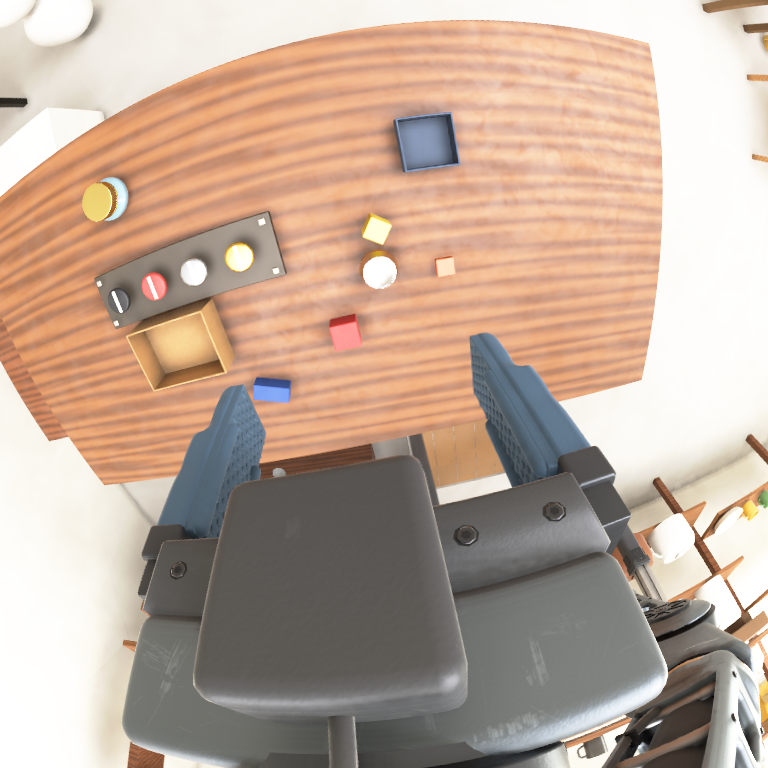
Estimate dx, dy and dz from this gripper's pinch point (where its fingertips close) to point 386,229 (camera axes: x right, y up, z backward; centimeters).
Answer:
(1.3, 20.5, -31.4)

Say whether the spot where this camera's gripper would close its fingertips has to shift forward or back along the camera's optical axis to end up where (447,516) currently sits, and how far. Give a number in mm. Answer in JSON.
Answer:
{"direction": "back", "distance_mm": 88}

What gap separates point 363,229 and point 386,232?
0.128ft

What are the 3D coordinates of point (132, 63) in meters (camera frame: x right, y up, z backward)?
(-0.869, 1.107, -0.757)

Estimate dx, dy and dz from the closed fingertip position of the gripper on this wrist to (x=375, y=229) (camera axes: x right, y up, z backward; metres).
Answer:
(-0.001, 0.205, -0.312)

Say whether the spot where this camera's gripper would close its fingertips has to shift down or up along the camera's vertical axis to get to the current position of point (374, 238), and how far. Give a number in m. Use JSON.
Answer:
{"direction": "up", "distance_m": 0.194}

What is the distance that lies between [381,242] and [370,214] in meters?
0.05

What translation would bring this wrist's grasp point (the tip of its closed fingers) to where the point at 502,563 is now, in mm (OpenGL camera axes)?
(30, -30, 100)

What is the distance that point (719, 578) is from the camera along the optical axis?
1224 millimetres

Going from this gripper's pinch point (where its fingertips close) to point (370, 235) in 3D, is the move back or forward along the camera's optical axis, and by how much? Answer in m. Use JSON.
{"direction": "forward", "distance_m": 0.316}

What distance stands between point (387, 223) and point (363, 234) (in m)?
0.04

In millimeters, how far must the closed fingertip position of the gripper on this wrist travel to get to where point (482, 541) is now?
102

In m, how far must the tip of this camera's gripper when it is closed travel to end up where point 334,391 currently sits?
0.51

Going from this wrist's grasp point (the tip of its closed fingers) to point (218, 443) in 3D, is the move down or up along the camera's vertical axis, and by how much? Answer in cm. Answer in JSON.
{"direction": "down", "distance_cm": 1.9}

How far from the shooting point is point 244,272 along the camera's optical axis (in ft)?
1.71

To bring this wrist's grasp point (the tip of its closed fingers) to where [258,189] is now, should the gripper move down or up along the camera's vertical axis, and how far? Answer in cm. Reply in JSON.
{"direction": "up", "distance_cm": 27.7}

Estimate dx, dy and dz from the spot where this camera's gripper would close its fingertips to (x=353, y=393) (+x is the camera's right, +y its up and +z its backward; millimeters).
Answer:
(-44, -15, -509)

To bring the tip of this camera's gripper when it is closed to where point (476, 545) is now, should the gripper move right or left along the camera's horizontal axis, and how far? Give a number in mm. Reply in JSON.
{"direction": "right", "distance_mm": 26}

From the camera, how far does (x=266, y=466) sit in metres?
1.67

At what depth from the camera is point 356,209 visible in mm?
499
